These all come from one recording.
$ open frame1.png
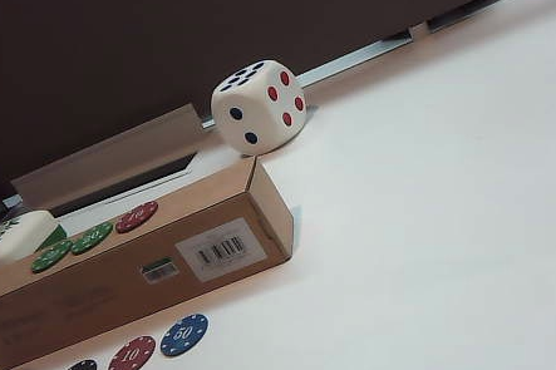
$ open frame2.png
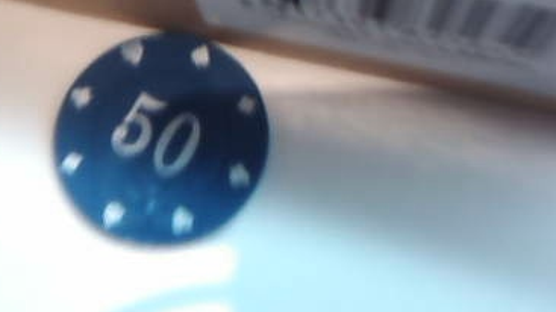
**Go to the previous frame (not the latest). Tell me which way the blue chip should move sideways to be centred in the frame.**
Right

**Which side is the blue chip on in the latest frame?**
Left

